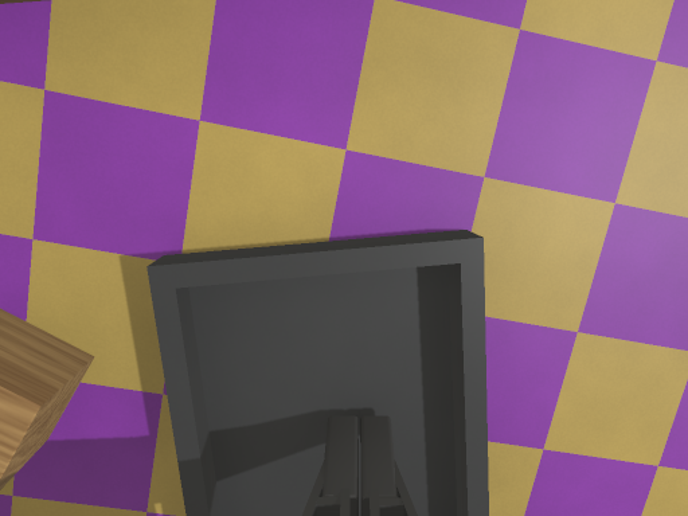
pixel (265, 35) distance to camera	14.6 centimetres
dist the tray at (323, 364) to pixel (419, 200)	6.2 centimetres
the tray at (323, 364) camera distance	16.4 centimetres
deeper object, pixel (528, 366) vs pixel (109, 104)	Pixel (528, 366)
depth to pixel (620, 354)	17.3 centimetres
